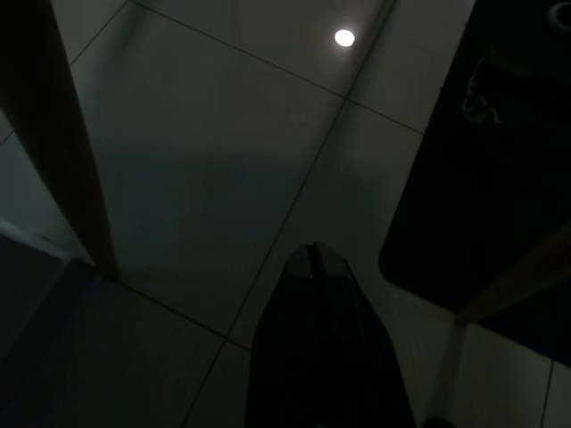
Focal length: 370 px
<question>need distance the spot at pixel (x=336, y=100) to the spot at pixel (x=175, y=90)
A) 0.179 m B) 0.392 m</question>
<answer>B</answer>
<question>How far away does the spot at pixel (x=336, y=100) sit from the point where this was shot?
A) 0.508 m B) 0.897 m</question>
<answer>B</answer>
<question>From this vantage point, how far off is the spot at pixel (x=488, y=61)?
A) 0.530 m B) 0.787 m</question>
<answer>B</answer>
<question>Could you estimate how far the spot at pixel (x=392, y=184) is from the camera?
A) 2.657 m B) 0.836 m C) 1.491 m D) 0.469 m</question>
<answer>B</answer>
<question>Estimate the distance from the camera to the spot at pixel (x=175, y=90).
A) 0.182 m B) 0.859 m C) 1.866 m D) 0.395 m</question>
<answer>B</answer>
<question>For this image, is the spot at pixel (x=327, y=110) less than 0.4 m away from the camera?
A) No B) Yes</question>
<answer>A</answer>
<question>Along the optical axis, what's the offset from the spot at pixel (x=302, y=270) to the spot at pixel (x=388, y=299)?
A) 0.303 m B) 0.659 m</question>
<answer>B</answer>
